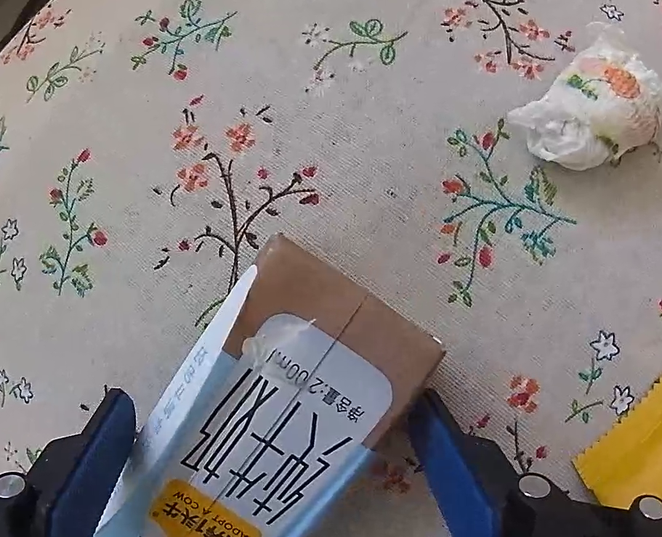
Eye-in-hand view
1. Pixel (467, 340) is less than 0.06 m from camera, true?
No.
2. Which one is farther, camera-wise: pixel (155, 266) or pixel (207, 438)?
Pixel (155, 266).
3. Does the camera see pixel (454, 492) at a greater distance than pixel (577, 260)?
No.
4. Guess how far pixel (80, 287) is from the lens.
0.140 m.
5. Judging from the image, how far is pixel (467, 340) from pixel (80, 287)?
0.129 m.
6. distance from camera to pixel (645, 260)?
0.118 m.
